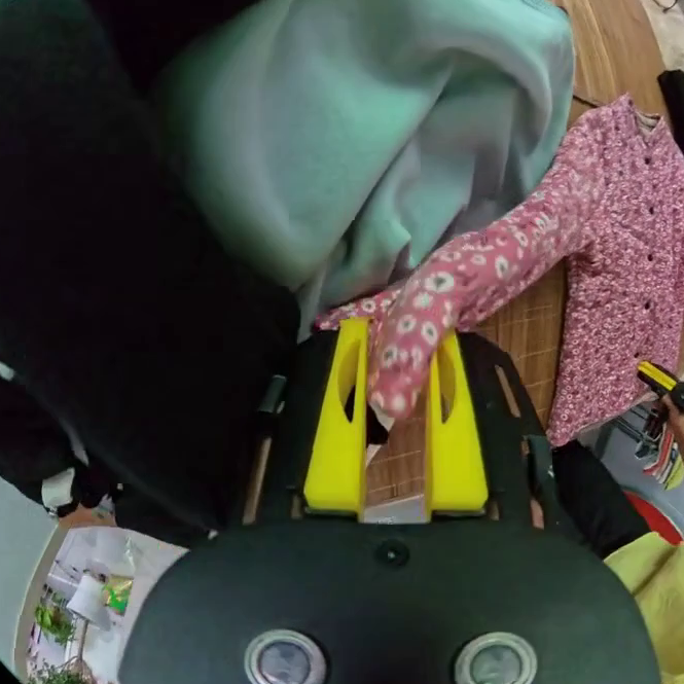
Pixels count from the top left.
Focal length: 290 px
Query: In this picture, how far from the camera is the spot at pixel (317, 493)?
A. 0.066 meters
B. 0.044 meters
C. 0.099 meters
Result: A.
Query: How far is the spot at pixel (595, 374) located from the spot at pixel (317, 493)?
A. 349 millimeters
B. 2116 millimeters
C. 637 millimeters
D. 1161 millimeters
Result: C.
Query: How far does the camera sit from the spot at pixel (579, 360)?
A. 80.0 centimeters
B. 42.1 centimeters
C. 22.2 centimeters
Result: B.
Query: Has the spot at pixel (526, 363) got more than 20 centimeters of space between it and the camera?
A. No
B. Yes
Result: B.
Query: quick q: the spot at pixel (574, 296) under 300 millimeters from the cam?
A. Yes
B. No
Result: B.
